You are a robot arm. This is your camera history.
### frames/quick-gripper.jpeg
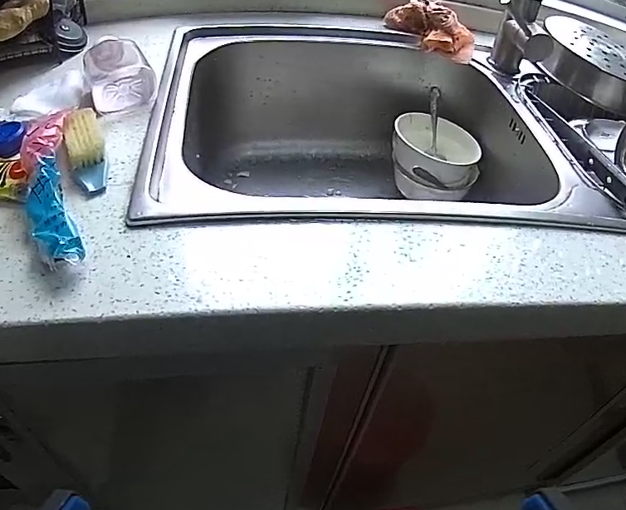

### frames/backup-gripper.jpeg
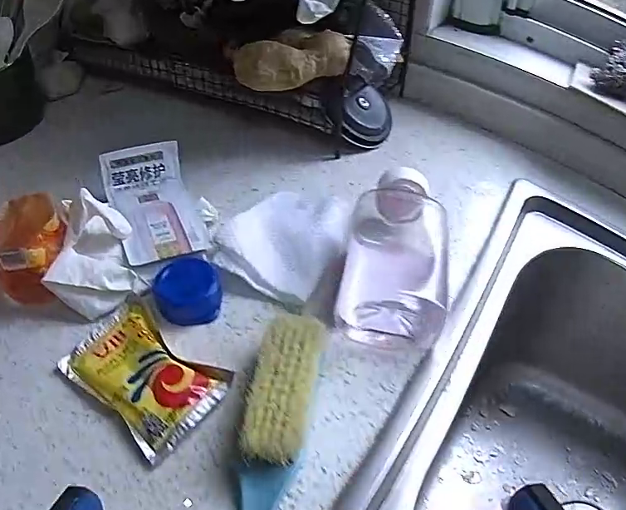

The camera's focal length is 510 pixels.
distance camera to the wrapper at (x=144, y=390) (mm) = 269
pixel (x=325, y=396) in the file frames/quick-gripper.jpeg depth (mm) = 461
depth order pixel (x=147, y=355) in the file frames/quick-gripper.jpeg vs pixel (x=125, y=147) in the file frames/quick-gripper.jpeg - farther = pixel (x=125, y=147) in the file frames/quick-gripper.jpeg
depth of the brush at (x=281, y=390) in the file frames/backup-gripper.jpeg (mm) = 253
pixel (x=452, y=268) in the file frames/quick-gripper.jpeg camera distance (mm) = 369
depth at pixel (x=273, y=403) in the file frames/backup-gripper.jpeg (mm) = 248
